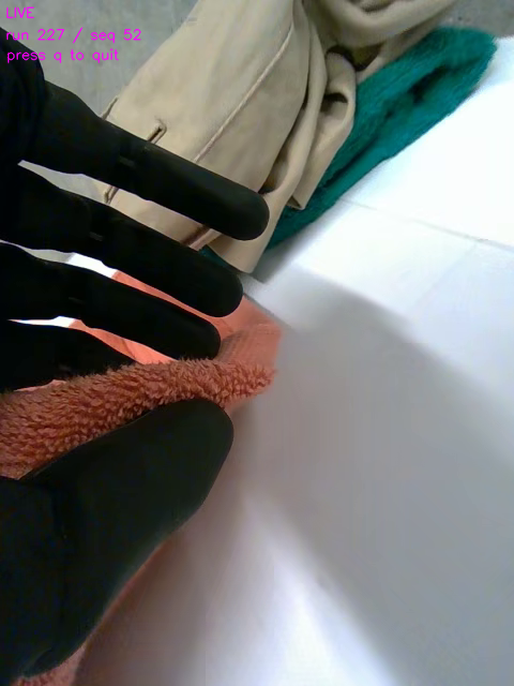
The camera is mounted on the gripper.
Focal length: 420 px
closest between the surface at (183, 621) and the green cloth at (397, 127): surface at (183, 621)
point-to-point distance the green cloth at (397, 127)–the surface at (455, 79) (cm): 3
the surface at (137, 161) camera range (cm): 11
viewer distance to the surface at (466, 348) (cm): 15
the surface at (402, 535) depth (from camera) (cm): 13
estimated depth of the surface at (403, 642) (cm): 11
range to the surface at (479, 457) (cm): 13
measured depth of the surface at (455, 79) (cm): 22
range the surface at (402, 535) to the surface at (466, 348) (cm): 7
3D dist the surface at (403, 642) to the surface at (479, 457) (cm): 6
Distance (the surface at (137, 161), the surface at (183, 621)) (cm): 15
